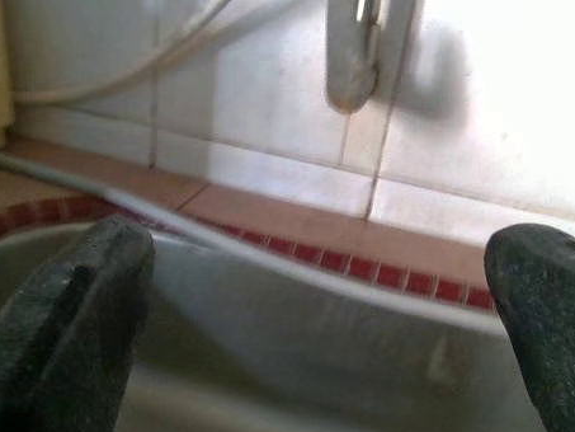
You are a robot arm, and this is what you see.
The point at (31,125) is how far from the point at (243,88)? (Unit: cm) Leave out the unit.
20.7
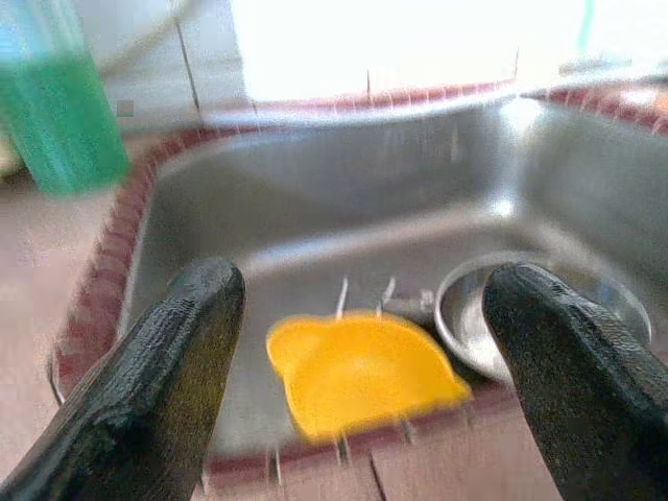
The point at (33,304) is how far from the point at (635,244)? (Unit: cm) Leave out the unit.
44.3
